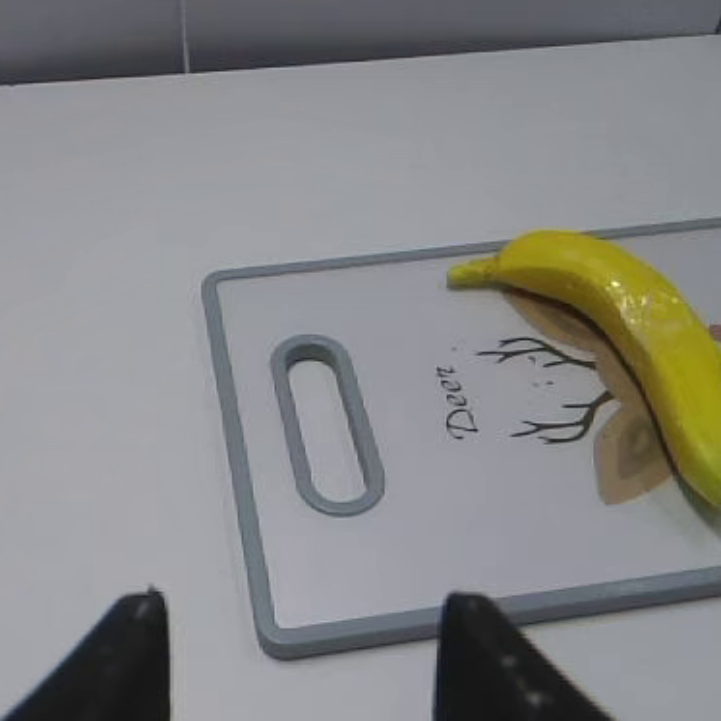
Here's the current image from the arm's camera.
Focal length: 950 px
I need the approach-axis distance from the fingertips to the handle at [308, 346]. Approximately 358 millimetres
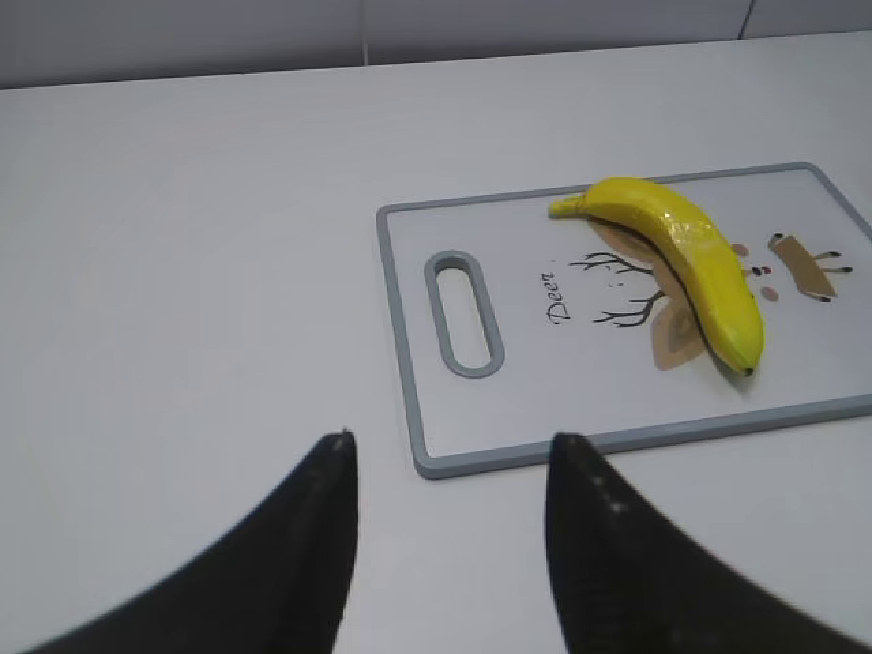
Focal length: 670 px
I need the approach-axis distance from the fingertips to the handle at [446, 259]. Approximately 357 millimetres
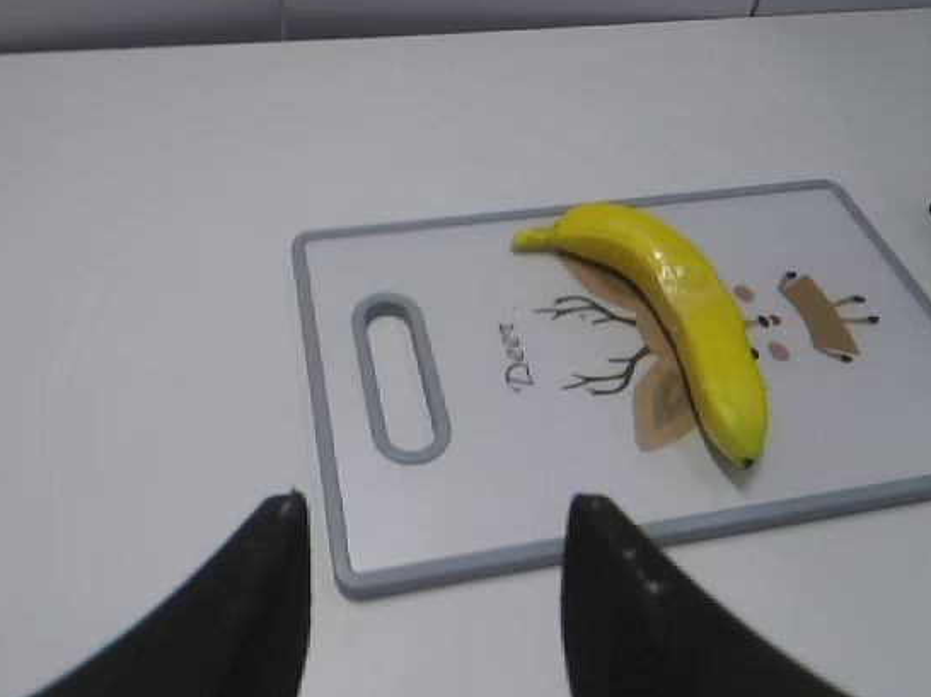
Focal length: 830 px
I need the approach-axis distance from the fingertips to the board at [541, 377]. Approximately 306 millimetres
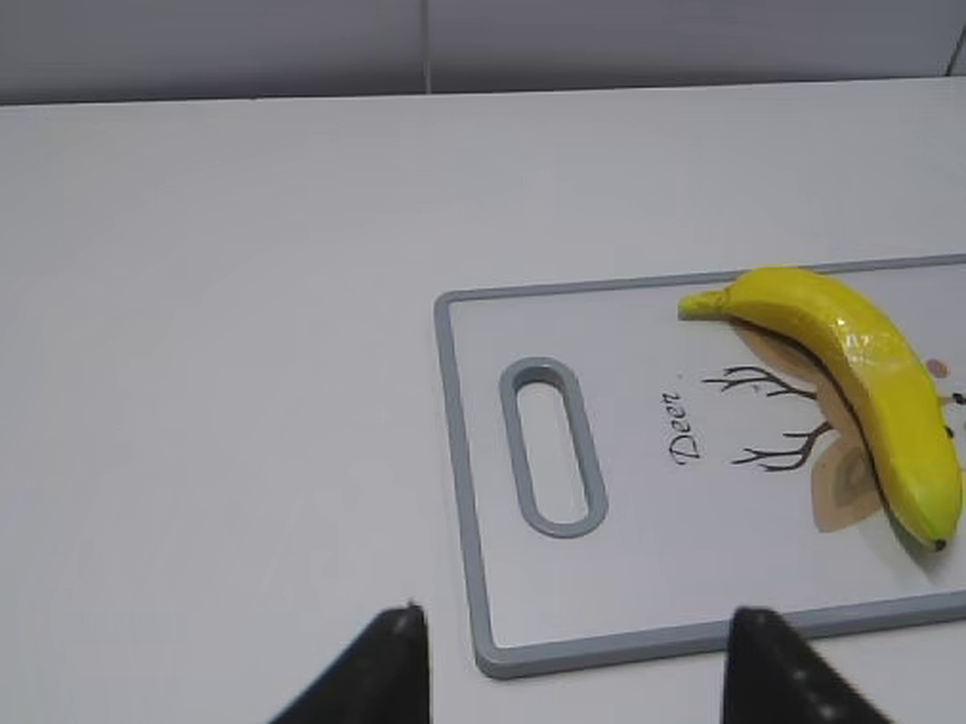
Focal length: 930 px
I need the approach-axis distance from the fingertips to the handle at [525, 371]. Approximately 355 millimetres
